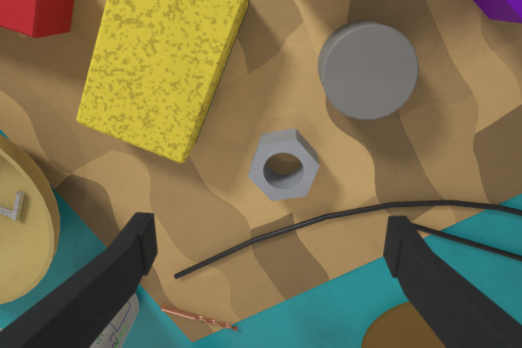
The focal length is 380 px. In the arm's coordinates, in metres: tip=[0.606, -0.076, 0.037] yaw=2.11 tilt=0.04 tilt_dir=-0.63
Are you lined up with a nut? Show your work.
Nut: at (287, 182)
Going straight down, the gripper lands at: (276, 158)
Offset right in the image ≈ 0.007 m
Offset up in the image ≈ -0.011 m
Image right, in the arm's axes = (cos(yaw), sin(yaw)) = (cos(2.11), sin(2.11)) = (-0.513, 0.858)
Image up, in the arm's axes = (-sin(yaw), cos(yaw)) = (-0.858, -0.513)
Move = offset right × image right + offset up × image up = 0.007 × (-0.513, 0.858) + (-0.011) × (-0.858, -0.513) = (0.006, 0.012) m
New position = tip + move = (0.606, -0.076) + (0.006, 0.012) = (0.612, -0.064) m
Length of the move = √(0.006² + 0.012²) = 0.013 m
Lined up (within 0.02 m)? 0.013 < 0.02, so yes
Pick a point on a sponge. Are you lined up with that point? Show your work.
Sponge: at (159, 54)
Going straight down, the gripper lands at: (276, 158)
Offset right in the image ≈ -0.062 m
Offset up in the image ≈ 0.071 m
Image right, in the arm's axes = (cos(yaw), sin(yaw)) = (cos(2.11), sin(2.11)) = (-0.513, 0.858)
Image up, in the arm's axes = (-sin(yaw), cos(yaw)) = (-0.858, -0.513)
Move = offset right × image right + offset up × image up = -0.062 × (-0.513, 0.858) + 0.071 × (-0.858, -0.513) = (-0.029, -0.090) m
New position = tip + move = (0.606, -0.076) + (-0.029, -0.090) = (0.577, -0.166) m
Length of the move = √((-0.029)² + (-0.090)²) = 0.095 m
Lined up (within 0.02 m)? 0.095 ≥ 0.02, so no
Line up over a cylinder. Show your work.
Cylinder: at (367, 69)
Going straight down, the gripper lands at: (276, 158)
Offset right in the image ≈ 0.046 m
Offset up in the image ≈ 0.067 m
Image right, in the arm's axes = (cos(yaw), sin(yaw)) = (cos(2.11), sin(2.11)) = (-0.513, 0.858)
Image up, in the arm's axes = (-sin(yaw), cos(yaw)) = (-0.858, -0.513)
Move = offset right × image right + offset up × image up = 0.046 × (-0.513, 0.858) + 0.067 × (-0.858, -0.513) = (-0.081, 0.005) m
New position = tip + move = (0.606, -0.076) + (-0.081, 0.005) = (0.525, -0.071) m
Length of the move = √((-0.081)² + 0.005²) = 0.081 m
Already lined up (within 0.02 m)? 0.081 ≥ 0.02, so no
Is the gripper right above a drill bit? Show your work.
Drill bit: at (196, 316)
Going straight down, the gripper lands at: (276, 158)
Offset right in the image ≈ -0.061 m
Offset up in the image ≈ -0.136 m
Image right, in the arm's axes = (cos(yaw), sin(yaw)) = (cos(2.11), sin(2.11)) = (-0.513, 0.858)
Image up, in the arm's axes = (-sin(yaw), cos(yaw)) = (-0.858, -0.513)
Move = offset right × image right + offset up × image up = -0.061 × (-0.513, 0.858) + (-0.136) × (-0.858, -0.513) = (0.148, 0.017) m
New position = tip + move = (0.606, -0.076) + (0.148, 0.017) = (0.754, -0.059) m
Length of the move = √(0.148² + 0.017²) = 0.149 m
Lined up (within 0.02 m)? 0.149 ≥ 0.02, so no
